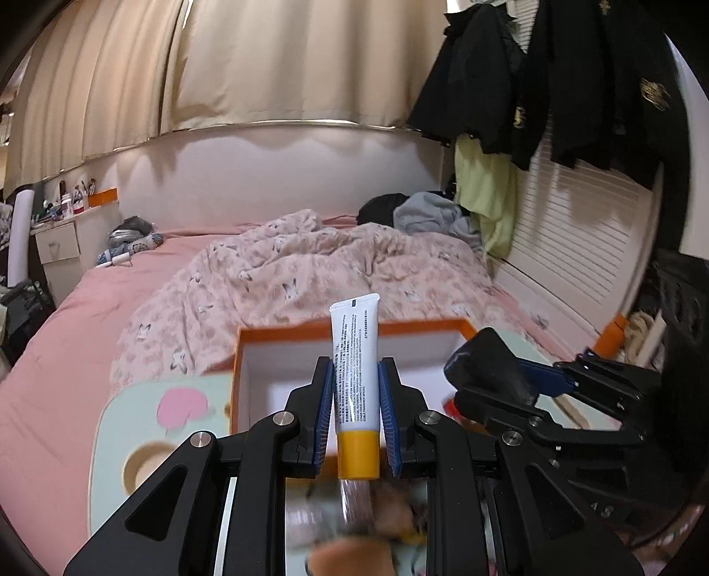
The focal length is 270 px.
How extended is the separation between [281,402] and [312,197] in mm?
1235

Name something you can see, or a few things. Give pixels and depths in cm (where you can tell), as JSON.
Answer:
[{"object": "orange box", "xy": [242, 341], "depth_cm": 22.8}, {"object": "case", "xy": [488, 363], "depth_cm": 13.2}, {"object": "pink quilt", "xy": [288, 266], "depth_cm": 65.8}, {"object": "orange cap", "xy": [359, 455], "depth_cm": 9.3}, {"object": "pale green table", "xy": [111, 426]}]

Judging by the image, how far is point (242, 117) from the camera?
100.5 centimetres

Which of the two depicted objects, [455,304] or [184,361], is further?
[455,304]

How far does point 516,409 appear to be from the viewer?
10.4 centimetres

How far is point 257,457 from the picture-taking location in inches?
2.38

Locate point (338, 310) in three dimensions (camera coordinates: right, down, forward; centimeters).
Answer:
(-0.7, 0.7, 14.6)

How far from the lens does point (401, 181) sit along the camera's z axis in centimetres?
134.9

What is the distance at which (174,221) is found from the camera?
1.191 meters

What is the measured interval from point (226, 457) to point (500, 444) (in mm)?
80

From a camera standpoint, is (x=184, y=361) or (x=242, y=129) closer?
(x=184, y=361)

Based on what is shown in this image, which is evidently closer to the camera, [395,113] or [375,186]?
[395,113]

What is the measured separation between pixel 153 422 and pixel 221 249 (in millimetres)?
789

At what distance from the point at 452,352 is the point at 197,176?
1.380 meters

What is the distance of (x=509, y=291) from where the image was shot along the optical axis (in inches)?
37.73

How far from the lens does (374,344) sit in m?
0.123

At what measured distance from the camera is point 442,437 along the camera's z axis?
0.069m

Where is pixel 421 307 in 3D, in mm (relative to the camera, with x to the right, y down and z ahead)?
(196, 29, 759)
